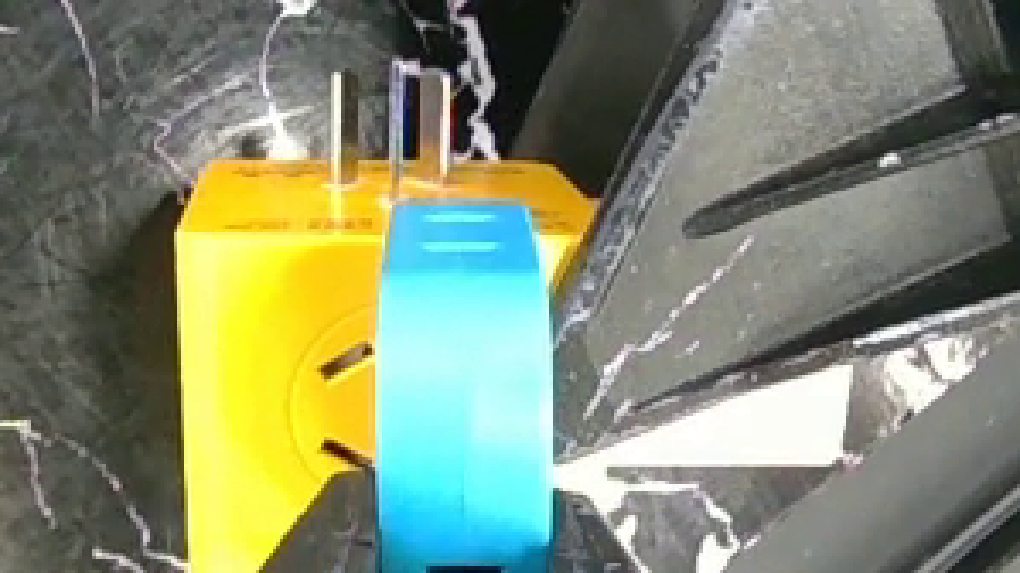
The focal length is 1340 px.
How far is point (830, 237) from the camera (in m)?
0.17
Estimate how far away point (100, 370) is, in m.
0.25
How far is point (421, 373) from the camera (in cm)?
12.1
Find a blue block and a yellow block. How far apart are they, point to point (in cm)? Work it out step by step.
Blue block: at (465, 308), depth ≈ 12.4 cm
Yellow block: at (274, 247), depth ≈ 17.9 cm
Difference across the image ≈ 2.8 cm
Depth difference = 17.9 - 12.4 = 5.5 cm
Straight-line distance = √(difference across the image² + depth difference²) = √(2.8² + 5.5²) = 6.2 cm
